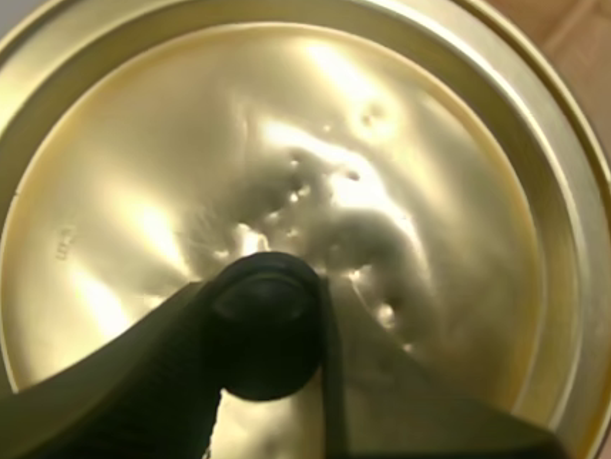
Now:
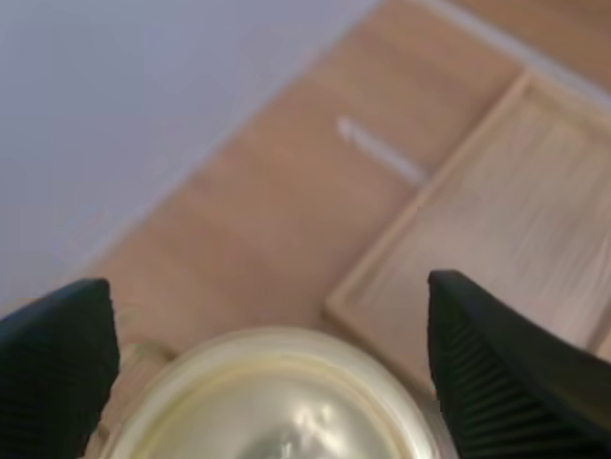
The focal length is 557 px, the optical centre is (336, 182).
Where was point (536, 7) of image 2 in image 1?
out of view
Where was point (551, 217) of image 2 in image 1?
out of view
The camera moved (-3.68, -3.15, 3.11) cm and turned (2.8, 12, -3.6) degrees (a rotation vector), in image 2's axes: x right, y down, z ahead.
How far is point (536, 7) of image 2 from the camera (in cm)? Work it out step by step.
In image 1: out of view, so can't triangulate
Depth by eye: about 52.1 cm
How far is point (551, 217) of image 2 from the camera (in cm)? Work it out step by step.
In image 1: out of view, so can't triangulate
Depth by eye: about 40.6 cm
